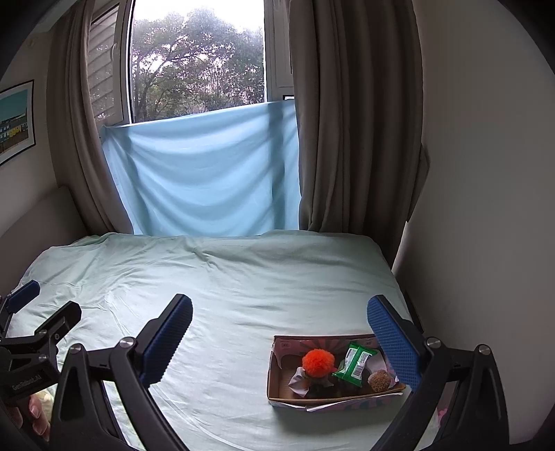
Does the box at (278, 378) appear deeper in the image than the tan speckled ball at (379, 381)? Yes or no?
yes

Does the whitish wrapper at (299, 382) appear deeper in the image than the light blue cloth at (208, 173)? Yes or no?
no

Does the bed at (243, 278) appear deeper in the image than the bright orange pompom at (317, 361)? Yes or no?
yes

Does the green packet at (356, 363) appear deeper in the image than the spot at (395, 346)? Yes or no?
yes

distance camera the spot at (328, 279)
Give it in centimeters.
The depth is 67.3 cm.

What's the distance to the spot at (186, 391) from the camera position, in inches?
Roughly 15.0 in from the viewpoint.

